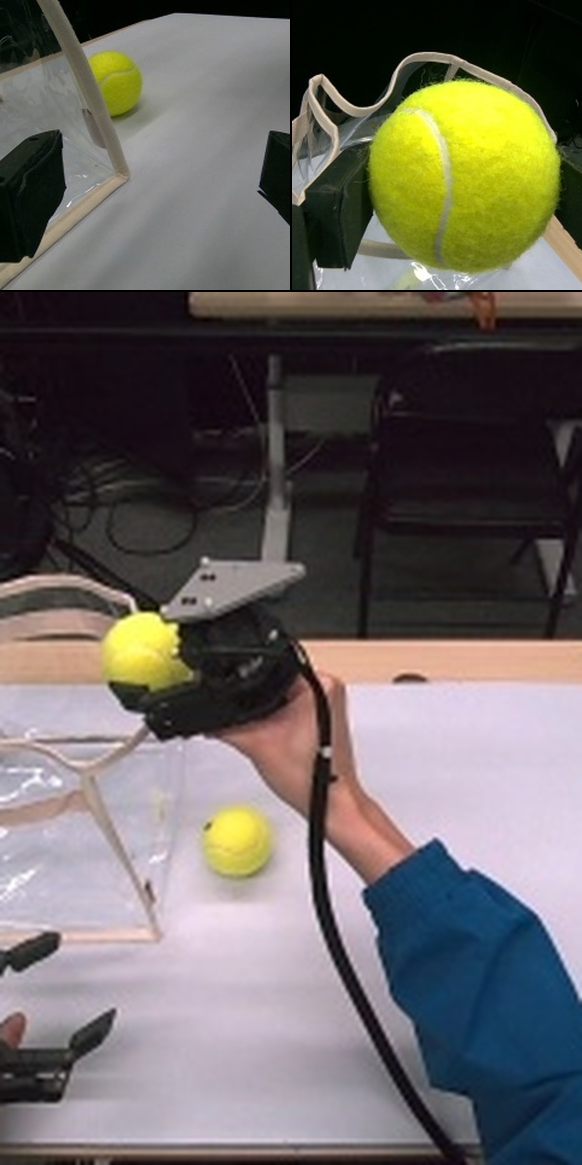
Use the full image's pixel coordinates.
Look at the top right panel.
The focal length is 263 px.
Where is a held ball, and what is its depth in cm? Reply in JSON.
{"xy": [463, 175], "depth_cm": 5.6}
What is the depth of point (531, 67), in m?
1.339
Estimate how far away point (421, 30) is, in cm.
114.8
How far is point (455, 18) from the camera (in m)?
1.165
